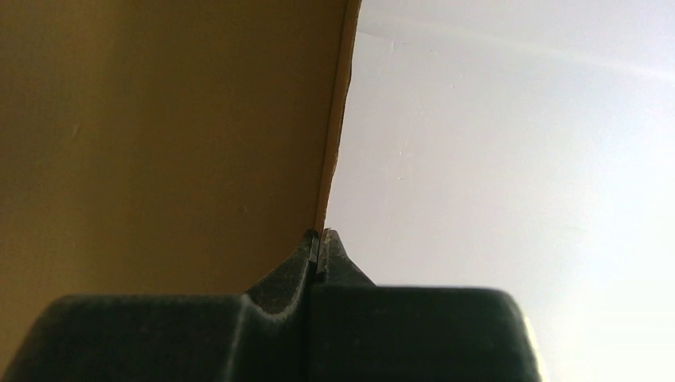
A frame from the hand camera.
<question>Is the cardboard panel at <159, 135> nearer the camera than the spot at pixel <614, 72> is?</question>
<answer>yes</answer>
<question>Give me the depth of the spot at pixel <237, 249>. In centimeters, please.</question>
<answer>Approximately 19.1 cm.</answer>
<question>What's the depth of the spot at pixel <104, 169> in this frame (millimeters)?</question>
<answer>The spot at pixel <104, 169> sits about 186 mm away.</answer>
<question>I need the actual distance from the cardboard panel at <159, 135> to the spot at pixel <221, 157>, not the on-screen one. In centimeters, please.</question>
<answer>About 3.5 cm apart.</answer>
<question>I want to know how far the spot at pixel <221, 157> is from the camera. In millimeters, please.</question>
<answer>Close to 186 mm.</answer>
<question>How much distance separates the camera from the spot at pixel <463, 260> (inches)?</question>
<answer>22.4 in from the camera.</answer>
